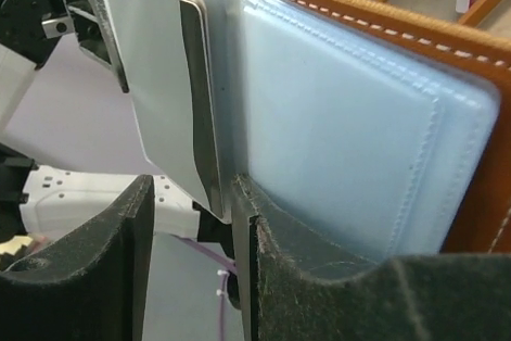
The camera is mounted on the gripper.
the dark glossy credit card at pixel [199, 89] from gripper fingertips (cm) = 4
